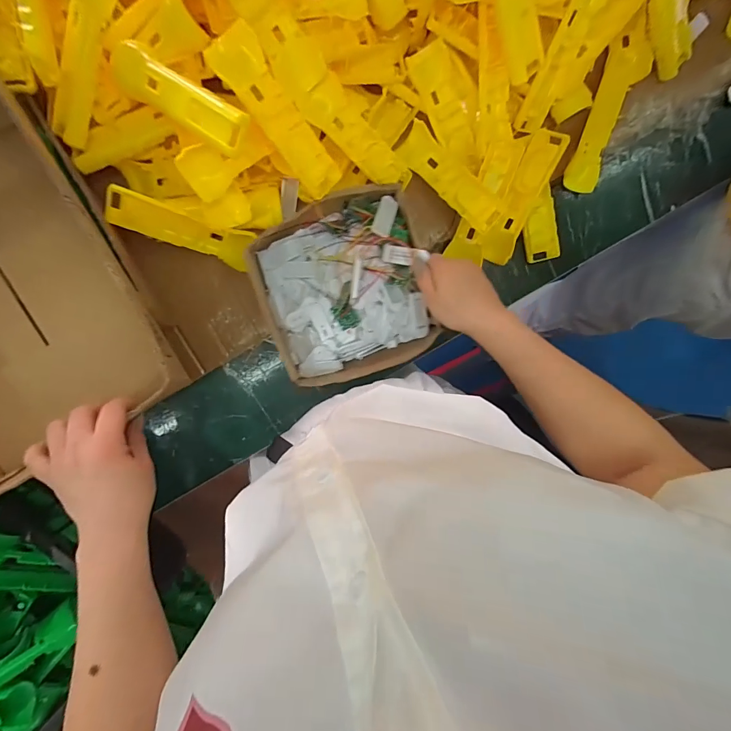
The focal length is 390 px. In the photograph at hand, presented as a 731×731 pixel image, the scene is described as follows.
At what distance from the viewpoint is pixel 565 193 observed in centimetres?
54.4

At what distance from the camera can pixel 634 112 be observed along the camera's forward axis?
1.807 feet

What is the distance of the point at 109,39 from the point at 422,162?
0.358 m

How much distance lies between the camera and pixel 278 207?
1.570 feet

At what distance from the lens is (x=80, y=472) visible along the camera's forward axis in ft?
1.053

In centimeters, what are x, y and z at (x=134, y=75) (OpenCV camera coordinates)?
(-25.0, -31.3, 42.1)

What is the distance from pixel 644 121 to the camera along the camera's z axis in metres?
0.547

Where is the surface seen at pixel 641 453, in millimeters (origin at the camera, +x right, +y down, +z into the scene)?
(229, 73, 322)

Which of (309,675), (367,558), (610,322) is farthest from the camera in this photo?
(610,322)

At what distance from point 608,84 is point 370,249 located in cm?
40.4

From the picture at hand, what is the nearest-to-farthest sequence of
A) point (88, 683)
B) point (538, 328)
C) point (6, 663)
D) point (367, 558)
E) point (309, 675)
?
point (309, 675) → point (367, 558) → point (88, 683) → point (6, 663) → point (538, 328)

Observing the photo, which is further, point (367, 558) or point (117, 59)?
point (117, 59)

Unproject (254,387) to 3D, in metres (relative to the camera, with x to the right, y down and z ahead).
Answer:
(-0.152, 0.030, 0.531)

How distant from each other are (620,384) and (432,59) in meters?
1.519

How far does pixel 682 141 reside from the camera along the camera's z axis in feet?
1.824

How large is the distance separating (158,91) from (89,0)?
10.1 cm

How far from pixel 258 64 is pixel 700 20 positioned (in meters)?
0.604

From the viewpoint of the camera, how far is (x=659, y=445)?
32.4 cm

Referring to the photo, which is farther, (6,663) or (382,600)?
(6,663)

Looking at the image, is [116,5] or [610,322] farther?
[610,322]

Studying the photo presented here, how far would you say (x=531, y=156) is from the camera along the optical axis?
50.3 cm

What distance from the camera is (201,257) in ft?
1.676

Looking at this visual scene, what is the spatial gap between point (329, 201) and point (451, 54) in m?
0.228
